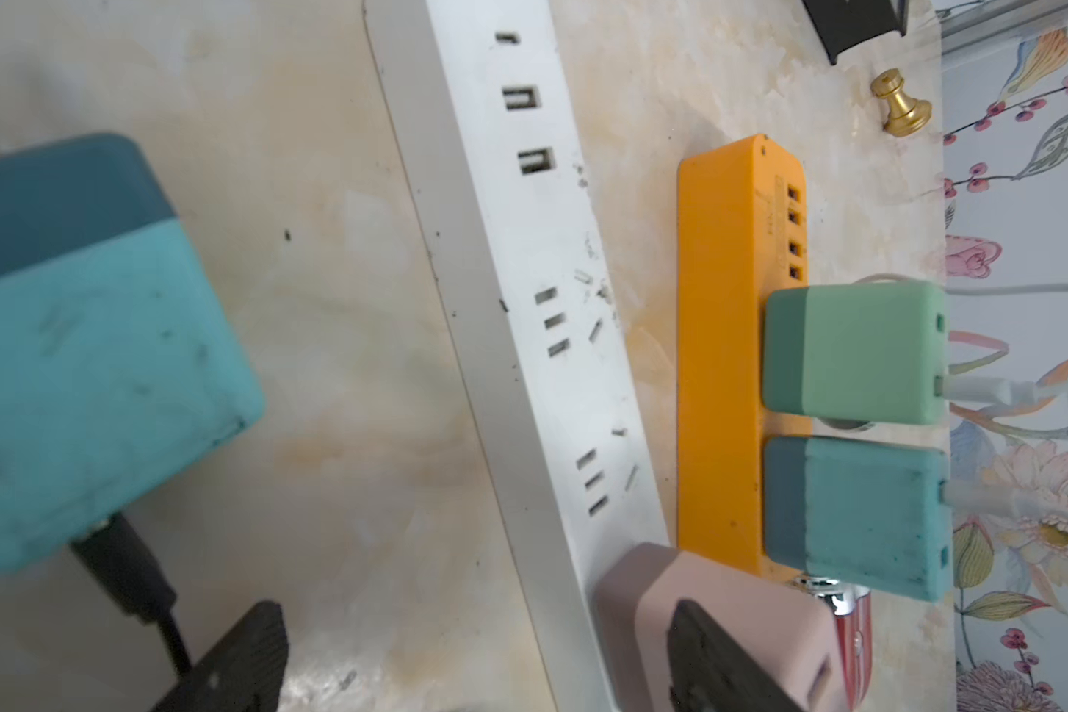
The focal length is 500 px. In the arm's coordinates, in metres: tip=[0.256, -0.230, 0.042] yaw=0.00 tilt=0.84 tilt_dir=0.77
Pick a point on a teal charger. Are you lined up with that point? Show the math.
Teal charger: pixel (855, 511)
Going straight down, the gripper lands at: (396, 581)
Offset right in the picture ~ 0.126 m
Offset up in the picture ~ 0.009 m
Picture right, in the arm's axes = (cos(yaw), sin(yaw)) = (cos(0.00), sin(0.00)) = (1.000, 0.000)
Picture up, in the arm's axes = (-sin(yaw), cos(yaw)) = (0.000, 1.000)
Move = offset right * picture right + offset up * picture up = 0.126 * (1.000, 0.000) + 0.009 * (0.000, 1.000) = (0.126, 0.009) m
New position = tip + move = (0.256, -0.230) + (0.126, 0.009) = (0.382, -0.221) m
Distance to move = sqrt(0.126**2 + 0.009**2) = 0.126 m
Lined up (within 0.02 m)? 0.126 >= 0.02, so no
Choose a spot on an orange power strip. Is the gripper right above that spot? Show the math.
Orange power strip: pixel (742, 213)
Going straight down, the gripper lands at: (396, 581)
Offset right in the picture ~ 0.128 m
Offset up in the picture ~ 0.105 m
Picture right, in the arm's axes = (cos(yaw), sin(yaw)) = (cos(0.00), sin(0.00)) = (1.000, 0.000)
Picture up, in the arm's axes = (-sin(yaw), cos(yaw)) = (0.000, 1.000)
Move = offset right * picture right + offset up * picture up = 0.128 * (1.000, 0.000) + 0.105 * (0.000, 1.000) = (0.128, 0.105) m
New position = tip + move = (0.256, -0.230) + (0.128, 0.105) = (0.384, -0.125) m
Distance to move = sqrt(0.128**2 + 0.105**2) = 0.166 m
Lined up (within 0.02 m)? 0.166 >= 0.02, so no
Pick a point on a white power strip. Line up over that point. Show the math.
White power strip: pixel (458, 2)
Going straight down, the gripper lands at: (396, 581)
Offset right in the picture ~ 0.000 m
Offset up in the picture ~ 0.123 m
Picture right, in the arm's axes = (cos(yaw), sin(yaw)) = (cos(0.00), sin(0.00)) = (1.000, 0.000)
Picture up, in the arm's axes = (-sin(yaw), cos(yaw)) = (0.000, 1.000)
Move = offset right * picture right + offset up * picture up = 0.000 * (1.000, 0.000) + 0.123 * (0.000, 1.000) = (0.000, 0.123) m
New position = tip + move = (0.256, -0.230) + (0.000, 0.123) = (0.256, -0.107) m
Distance to move = sqrt(0.000**2 + 0.123**2) = 0.123 m
Lined up already (within 0.02 m)? 0.123 >= 0.02, so no
